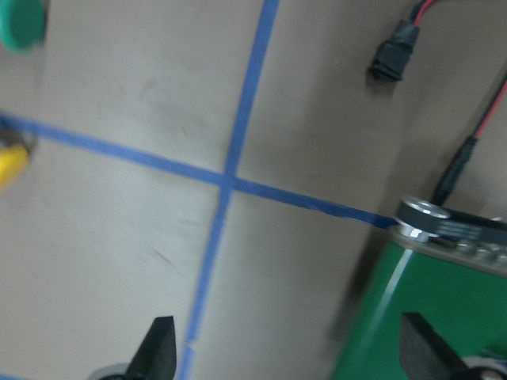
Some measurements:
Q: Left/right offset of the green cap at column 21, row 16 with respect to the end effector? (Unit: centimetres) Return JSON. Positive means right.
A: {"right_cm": -16}
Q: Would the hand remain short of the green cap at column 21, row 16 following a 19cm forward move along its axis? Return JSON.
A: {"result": false}
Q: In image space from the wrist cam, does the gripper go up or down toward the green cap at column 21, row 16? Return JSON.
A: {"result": "up"}
